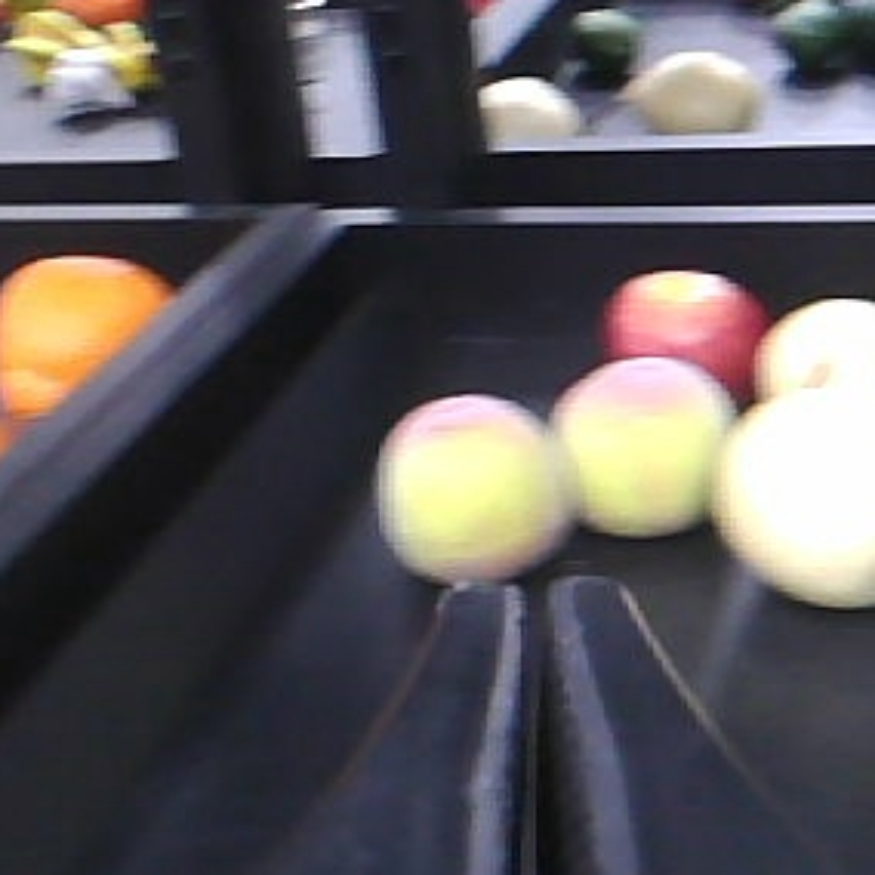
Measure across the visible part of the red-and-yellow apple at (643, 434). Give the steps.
Actual size ≈ 7.6 cm
Edge pixels: (643, 358), (643, 537)
Apparent size = 537 − 358 = 179 px
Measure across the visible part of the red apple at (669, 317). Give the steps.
Actual size ≈ 7.1 cm
Edge pixels: (612, 298), (755, 346)
Apparent size = √((755 − 612)² + (346 − 298)²) = 151 px
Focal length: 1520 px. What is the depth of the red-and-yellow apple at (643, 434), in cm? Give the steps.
Distance = focal length × actual size / apparent size = 1520 × 7.6 / 179 = 64.5 cm
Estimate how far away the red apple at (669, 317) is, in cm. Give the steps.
Distance = focal length × actual size / apparent size = 1520 × 7.1 / 151 = 71.5 cm
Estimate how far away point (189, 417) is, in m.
0.67
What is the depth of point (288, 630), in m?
0.62
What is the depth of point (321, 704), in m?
0.57
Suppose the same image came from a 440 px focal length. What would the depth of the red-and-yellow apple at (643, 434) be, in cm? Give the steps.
Distance = focal length × actual size / apparent size = 440 × 7.6 / 179 = 18.7 cm
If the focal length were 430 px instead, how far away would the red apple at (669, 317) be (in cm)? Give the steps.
Distance = focal length × actual size / apparent size = 430 × 7.1 / 151 = 20.2 cm
